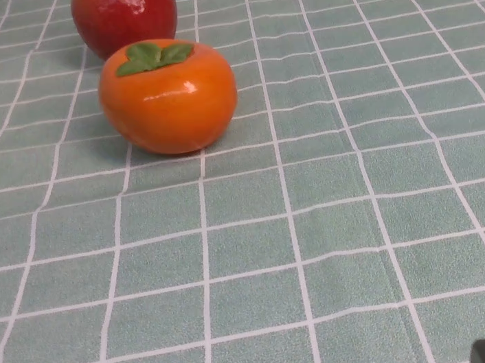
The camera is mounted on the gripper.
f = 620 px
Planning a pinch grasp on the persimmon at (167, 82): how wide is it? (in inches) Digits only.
3.2
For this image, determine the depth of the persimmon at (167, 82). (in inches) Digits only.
14.4
